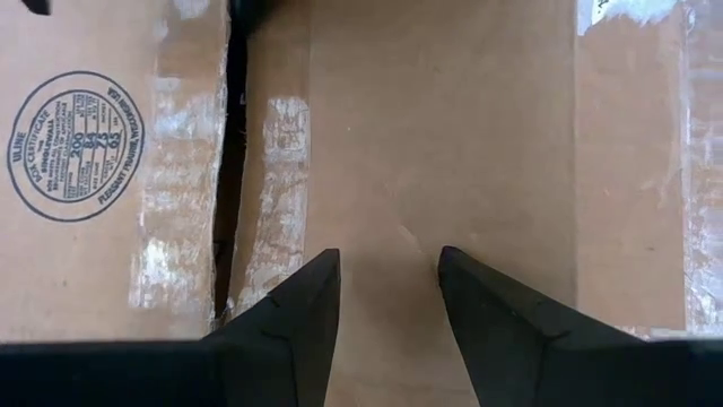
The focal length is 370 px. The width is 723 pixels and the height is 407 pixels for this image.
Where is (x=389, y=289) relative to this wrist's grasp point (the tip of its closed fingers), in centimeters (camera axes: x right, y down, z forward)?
(-0.1, 0.9, 0.9)

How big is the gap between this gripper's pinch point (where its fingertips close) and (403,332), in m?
0.024

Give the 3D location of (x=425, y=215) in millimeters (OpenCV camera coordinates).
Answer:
(21, 4, 119)

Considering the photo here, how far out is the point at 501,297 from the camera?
0.073m

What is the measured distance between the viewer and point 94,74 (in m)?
0.136

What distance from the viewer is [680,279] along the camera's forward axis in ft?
0.354

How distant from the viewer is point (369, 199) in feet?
0.400

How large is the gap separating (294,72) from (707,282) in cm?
14.5

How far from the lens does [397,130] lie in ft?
0.403

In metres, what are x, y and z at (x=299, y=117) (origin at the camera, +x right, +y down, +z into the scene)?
(-0.021, -0.030, 0.127)

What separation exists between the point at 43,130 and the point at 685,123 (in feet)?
0.719

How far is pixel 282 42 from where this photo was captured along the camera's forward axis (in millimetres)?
129

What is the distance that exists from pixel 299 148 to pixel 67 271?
0.095 meters

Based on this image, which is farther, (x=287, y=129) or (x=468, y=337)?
(x=287, y=129)

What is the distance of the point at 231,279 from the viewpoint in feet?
0.408

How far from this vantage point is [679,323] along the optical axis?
10.6cm

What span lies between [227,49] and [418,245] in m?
0.096

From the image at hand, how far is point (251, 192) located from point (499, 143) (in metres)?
0.085

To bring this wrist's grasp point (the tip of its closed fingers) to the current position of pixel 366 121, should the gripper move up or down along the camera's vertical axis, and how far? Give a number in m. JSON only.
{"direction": "up", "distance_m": 0.046}

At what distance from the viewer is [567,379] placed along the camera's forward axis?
0.175ft

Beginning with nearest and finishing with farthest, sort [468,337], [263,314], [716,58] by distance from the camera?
[263,314] < [468,337] < [716,58]

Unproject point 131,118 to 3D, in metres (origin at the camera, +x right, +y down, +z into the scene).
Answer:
(-0.083, -0.031, 0.131)

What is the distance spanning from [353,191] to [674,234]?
9.9 centimetres

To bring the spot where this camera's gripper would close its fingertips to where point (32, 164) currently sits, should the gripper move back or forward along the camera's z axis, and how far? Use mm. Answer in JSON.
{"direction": "forward", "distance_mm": 25}

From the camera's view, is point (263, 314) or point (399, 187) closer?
point (263, 314)

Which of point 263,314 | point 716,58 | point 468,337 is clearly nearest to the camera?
point 263,314

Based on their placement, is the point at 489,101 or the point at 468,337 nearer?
the point at 468,337
